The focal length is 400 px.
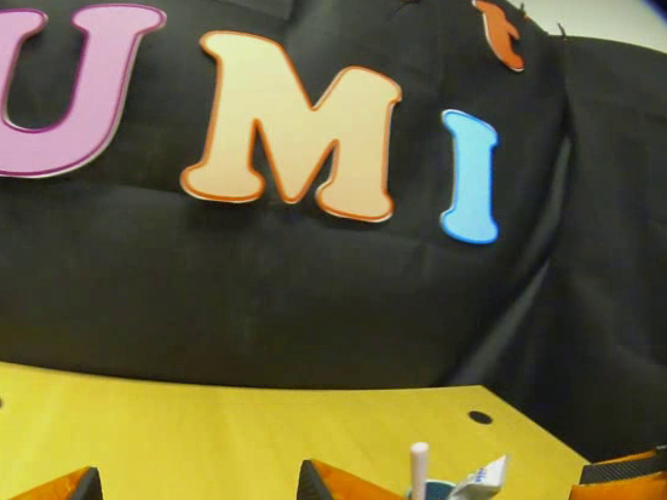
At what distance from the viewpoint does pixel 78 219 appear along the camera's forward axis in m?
0.443

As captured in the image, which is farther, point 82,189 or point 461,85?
point 461,85

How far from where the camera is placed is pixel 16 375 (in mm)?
400

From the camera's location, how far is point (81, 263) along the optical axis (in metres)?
0.455

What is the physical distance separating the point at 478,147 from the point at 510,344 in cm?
53.2

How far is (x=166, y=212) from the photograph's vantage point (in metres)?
0.499

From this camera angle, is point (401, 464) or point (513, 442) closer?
point (401, 464)

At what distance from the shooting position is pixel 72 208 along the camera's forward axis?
43.6cm

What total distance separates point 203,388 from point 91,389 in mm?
185

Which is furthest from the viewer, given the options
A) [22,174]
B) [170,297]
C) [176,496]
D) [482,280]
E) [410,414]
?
[482,280]

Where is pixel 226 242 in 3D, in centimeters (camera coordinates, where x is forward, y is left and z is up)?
(54.6, 15.3, 1.3)

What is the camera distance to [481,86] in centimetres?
75.5

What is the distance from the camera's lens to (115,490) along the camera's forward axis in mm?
265

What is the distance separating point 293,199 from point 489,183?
17.98 inches

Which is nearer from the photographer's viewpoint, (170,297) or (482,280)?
(170,297)

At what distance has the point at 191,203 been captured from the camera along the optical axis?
514mm

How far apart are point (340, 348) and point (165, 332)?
1.001ft

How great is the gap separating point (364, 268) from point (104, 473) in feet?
1.704

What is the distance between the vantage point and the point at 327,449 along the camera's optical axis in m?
0.460

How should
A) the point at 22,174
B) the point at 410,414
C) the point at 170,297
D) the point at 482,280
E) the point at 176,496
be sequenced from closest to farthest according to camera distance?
the point at 176,496 < the point at 22,174 < the point at 170,297 < the point at 410,414 < the point at 482,280

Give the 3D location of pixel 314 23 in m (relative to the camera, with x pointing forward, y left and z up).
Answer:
(0.562, -0.007, 0.439)

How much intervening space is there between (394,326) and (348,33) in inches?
23.75

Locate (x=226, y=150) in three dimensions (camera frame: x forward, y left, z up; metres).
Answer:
(0.521, 0.141, 0.163)
